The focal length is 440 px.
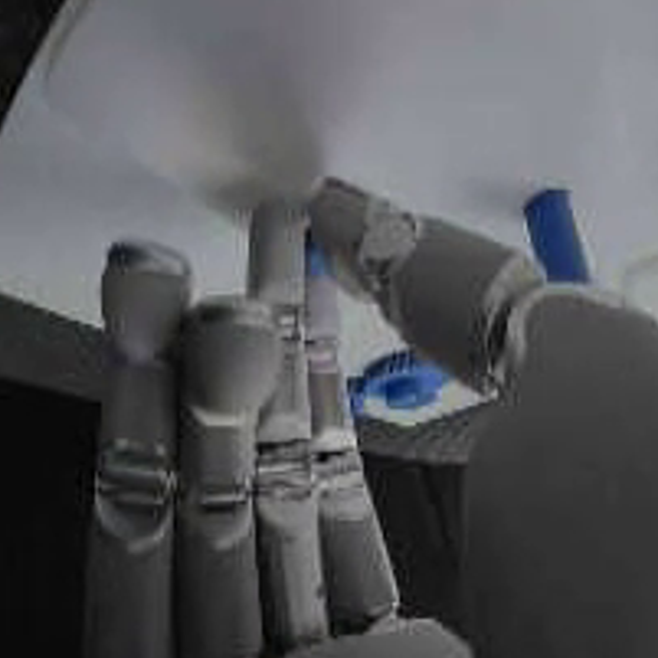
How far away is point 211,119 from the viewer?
0.357 ft

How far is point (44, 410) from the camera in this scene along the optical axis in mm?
282

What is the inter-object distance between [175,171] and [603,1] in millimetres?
120

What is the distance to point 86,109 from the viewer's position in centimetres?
10.0

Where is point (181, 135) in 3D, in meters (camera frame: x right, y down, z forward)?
(-0.040, -0.041, 0.111)

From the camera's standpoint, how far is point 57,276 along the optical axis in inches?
6.58

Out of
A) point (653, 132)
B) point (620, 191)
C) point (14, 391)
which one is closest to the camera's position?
point (653, 132)

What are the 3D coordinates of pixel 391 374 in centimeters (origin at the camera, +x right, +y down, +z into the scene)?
(3.8, 2.2, 26.5)

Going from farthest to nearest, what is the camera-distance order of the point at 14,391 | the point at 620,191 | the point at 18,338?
the point at 14,391, the point at 18,338, the point at 620,191

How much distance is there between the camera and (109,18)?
3.23 inches

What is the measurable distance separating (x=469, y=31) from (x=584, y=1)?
0.098ft

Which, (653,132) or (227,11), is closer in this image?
(227,11)

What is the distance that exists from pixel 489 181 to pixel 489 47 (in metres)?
0.047

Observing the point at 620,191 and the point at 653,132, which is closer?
the point at 653,132

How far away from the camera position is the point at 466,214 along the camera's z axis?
0.500 feet

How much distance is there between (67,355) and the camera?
0.780 feet

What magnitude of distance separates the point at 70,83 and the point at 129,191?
42 mm

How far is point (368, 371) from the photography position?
0.903 feet

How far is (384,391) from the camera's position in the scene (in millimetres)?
282

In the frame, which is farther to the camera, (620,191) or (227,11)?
(620,191)

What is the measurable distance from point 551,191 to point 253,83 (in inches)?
3.75

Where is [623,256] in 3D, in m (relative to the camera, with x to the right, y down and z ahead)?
(0.145, -0.031, 0.184)
